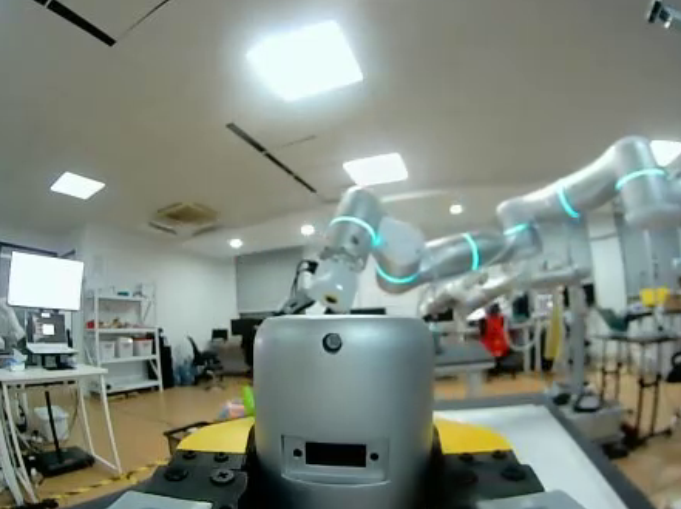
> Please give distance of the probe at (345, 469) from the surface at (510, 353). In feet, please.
16.9
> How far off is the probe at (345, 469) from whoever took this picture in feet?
0.2
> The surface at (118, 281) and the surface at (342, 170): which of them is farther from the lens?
surface at (118, 281)
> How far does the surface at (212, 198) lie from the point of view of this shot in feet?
12.8
